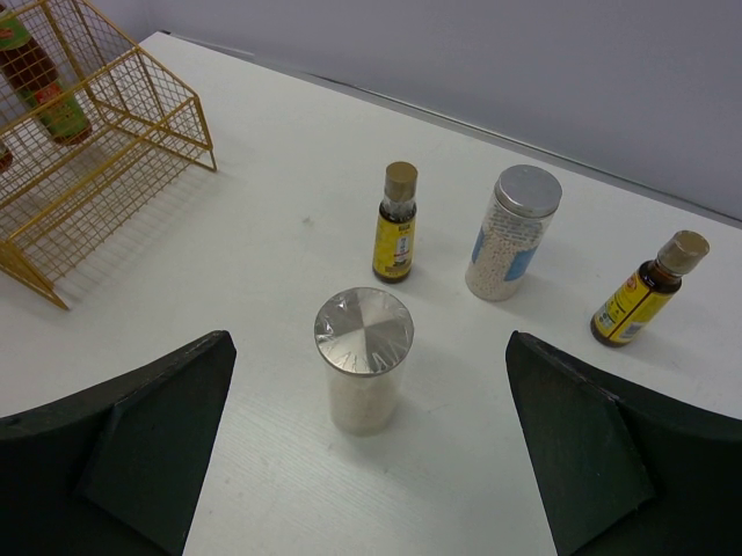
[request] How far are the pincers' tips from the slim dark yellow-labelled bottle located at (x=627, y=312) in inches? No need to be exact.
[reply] 15 inches
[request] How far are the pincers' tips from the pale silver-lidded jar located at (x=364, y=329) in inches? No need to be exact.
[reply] 6 inches
